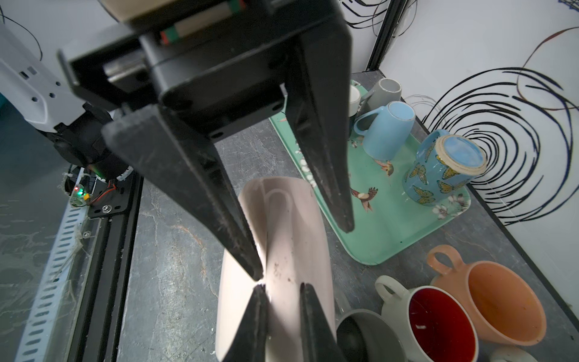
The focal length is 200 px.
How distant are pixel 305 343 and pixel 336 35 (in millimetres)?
93

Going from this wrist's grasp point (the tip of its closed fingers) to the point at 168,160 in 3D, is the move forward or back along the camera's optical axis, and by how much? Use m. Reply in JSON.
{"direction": "back", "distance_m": 0.027}

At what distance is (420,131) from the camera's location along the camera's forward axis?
545 millimetres

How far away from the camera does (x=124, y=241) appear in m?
0.37

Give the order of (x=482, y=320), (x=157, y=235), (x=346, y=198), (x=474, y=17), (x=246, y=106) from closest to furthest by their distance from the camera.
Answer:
1. (x=346, y=198)
2. (x=246, y=106)
3. (x=482, y=320)
4. (x=157, y=235)
5. (x=474, y=17)

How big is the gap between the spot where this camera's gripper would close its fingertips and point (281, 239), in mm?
24

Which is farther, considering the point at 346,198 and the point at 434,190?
the point at 434,190

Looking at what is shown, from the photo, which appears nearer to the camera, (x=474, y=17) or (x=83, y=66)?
(x=83, y=66)

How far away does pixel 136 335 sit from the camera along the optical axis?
0.983 feet

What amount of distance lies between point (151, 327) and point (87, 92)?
1.176 ft

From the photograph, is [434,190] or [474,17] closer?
[434,190]

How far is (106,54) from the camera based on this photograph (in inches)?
2.65

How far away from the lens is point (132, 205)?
1.324ft

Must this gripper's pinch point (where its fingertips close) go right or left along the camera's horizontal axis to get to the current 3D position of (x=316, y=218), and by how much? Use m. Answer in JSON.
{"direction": "right", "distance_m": 0.022}

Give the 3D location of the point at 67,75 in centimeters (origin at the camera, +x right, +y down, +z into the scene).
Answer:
(-6.9, -3.1, 6.5)

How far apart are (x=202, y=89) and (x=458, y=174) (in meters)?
0.42

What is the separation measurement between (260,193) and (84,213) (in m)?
0.46

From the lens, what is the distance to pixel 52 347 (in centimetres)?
28.6

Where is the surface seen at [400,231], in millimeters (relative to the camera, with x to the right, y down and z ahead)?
(227, 94, 393)

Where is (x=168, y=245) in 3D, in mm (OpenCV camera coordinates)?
(-207, 111, 367)

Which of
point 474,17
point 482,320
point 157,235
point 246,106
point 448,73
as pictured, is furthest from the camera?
point 448,73

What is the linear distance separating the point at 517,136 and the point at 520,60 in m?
0.13

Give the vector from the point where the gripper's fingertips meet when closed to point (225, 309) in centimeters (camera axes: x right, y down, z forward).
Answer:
(-3.1, 1.8, 2.0)

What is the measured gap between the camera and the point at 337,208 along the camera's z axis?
93 mm

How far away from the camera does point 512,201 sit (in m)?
0.42

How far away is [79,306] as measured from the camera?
0.31 m

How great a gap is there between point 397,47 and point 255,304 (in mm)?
820
